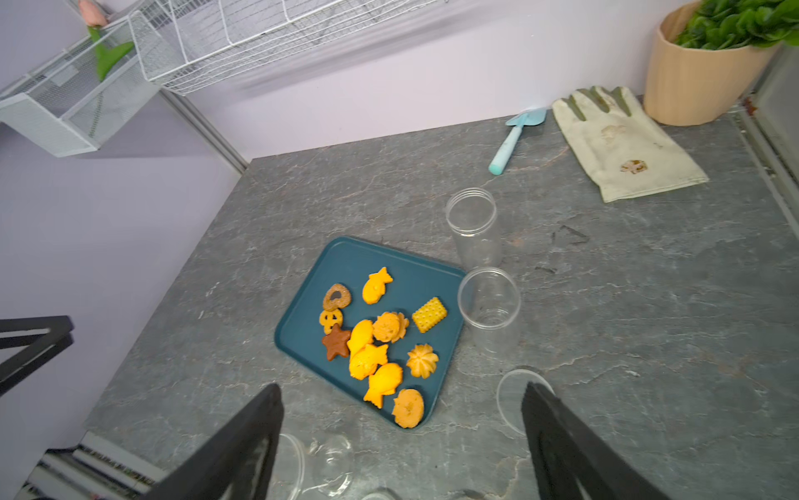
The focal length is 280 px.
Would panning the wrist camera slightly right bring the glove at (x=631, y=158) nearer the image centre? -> yes
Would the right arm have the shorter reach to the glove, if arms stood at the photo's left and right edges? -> yes
